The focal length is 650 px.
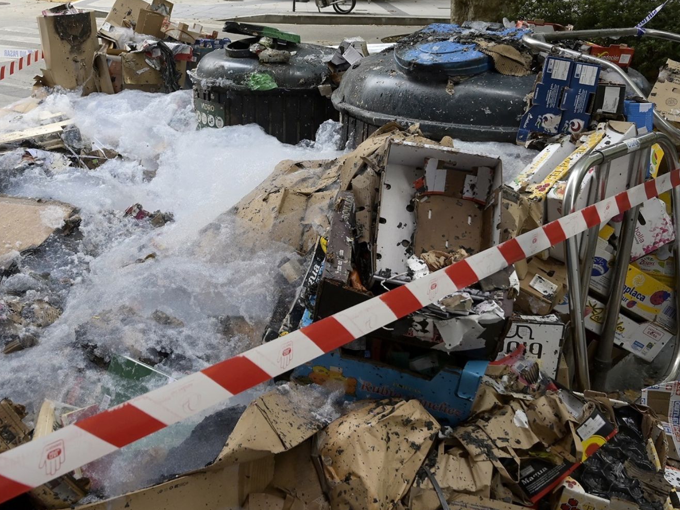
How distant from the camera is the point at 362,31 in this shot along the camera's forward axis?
1301 cm

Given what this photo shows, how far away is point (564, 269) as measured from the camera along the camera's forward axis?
2776 mm

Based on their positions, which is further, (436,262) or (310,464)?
(436,262)

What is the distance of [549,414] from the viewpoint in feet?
7.07

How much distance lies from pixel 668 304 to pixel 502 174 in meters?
1.31

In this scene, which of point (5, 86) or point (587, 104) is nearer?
point (587, 104)

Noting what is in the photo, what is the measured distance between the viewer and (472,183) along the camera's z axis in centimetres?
280

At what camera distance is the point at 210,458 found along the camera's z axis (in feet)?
6.86

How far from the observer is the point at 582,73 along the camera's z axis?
320 centimetres

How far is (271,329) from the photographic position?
8.56 feet

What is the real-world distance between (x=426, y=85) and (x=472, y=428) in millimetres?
2213

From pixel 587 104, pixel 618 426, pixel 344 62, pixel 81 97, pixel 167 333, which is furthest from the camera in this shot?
pixel 81 97

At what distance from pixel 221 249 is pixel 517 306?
4.73 ft

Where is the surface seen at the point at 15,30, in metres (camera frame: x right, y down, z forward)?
(-5.85, -4.05, 12.17)

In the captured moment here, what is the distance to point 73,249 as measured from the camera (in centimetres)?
353

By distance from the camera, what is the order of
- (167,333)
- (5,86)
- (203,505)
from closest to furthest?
(203,505), (167,333), (5,86)

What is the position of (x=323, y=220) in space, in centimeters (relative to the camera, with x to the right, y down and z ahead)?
(-8, -17, 313)

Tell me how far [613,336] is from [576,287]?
0.59m

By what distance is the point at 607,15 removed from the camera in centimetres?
876

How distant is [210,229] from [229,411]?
1.34 m

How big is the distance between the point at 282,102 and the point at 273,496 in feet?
11.6

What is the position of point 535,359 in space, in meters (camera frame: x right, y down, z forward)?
(0.77, 0.42, 2.53)

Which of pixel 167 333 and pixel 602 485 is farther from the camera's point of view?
pixel 167 333
